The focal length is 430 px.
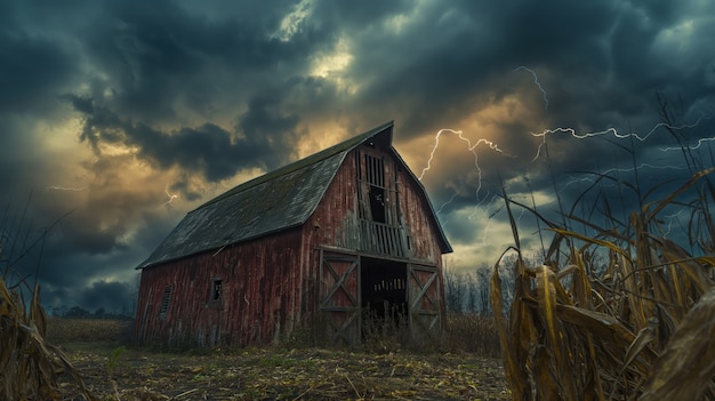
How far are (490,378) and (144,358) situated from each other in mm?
8553

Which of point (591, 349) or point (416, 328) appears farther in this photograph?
point (416, 328)

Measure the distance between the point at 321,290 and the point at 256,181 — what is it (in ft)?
34.7

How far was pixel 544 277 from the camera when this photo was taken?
140 centimetres

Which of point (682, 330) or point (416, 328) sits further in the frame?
point (416, 328)

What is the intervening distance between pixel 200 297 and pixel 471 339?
943cm

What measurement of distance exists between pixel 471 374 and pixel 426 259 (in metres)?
8.87

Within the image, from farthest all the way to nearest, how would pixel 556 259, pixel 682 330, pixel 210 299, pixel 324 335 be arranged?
pixel 210 299
pixel 324 335
pixel 556 259
pixel 682 330

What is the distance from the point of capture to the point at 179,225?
21734 mm

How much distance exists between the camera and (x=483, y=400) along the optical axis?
14.8 ft

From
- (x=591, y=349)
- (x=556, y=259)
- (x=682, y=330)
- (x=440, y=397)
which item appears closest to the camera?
(x=682, y=330)

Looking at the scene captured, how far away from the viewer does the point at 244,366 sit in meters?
7.64

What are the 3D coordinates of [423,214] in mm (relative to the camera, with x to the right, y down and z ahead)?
(2461, 514, 16156)

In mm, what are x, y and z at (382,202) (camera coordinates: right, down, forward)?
(864, 80, 15172)

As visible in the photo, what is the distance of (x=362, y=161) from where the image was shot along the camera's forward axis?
14953 millimetres

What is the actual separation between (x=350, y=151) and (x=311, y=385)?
10.4 m

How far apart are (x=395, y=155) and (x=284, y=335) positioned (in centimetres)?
738

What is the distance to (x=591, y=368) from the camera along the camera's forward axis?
136 centimetres

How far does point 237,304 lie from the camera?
13.7 meters

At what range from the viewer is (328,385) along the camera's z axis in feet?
16.4

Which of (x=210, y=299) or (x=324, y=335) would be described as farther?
(x=210, y=299)

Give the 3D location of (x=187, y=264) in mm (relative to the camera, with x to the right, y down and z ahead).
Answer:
(-6589, 2485, 16750)

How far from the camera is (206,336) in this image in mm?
14555
